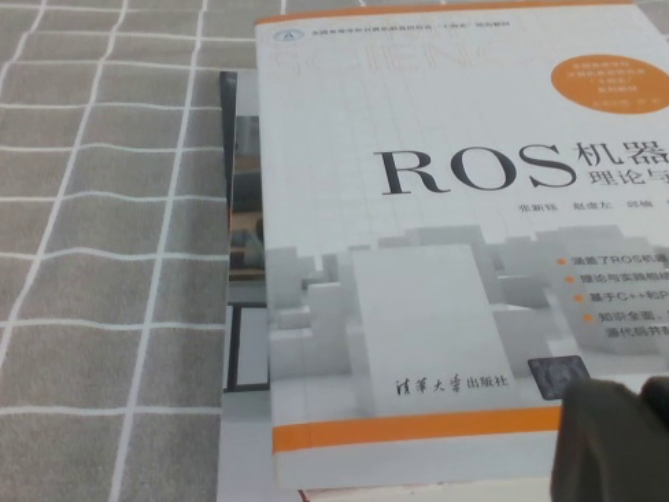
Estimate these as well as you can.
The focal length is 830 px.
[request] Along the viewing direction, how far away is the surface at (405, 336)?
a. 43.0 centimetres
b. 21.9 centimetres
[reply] b. 21.9 centimetres
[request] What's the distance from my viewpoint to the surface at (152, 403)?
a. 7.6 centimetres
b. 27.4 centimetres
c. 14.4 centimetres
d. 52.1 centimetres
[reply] b. 27.4 centimetres
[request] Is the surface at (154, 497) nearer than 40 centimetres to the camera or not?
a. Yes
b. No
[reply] a. Yes
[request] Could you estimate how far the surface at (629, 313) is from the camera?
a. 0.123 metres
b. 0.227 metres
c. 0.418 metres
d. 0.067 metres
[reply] b. 0.227 metres
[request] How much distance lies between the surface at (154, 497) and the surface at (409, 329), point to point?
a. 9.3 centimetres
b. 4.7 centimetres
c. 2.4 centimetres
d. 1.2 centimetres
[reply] a. 9.3 centimetres
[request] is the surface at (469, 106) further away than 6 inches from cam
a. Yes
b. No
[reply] a. Yes
